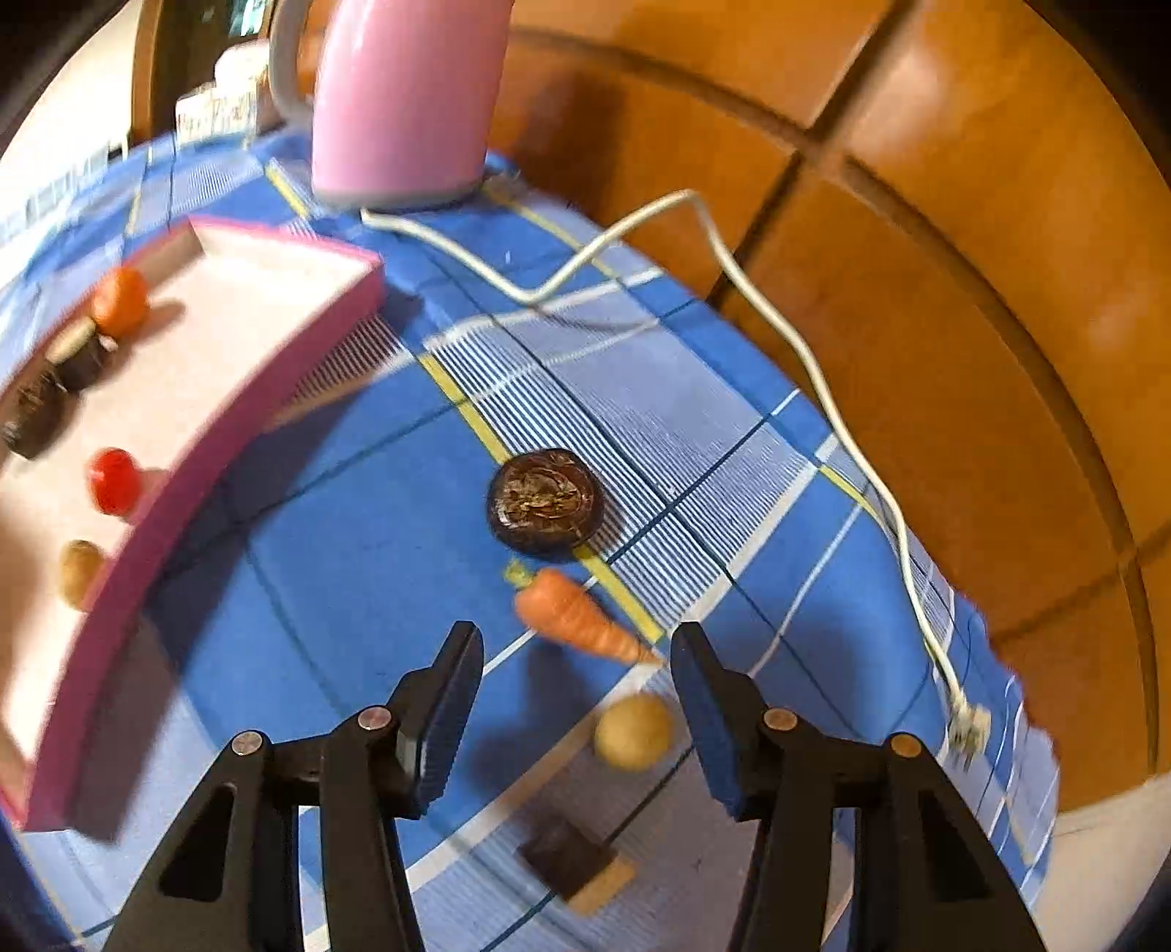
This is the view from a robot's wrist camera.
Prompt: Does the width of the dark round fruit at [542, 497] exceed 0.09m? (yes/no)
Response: no

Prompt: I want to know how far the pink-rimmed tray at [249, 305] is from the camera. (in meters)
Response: 0.178

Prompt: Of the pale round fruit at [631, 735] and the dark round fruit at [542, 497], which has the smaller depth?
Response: pale round fruit

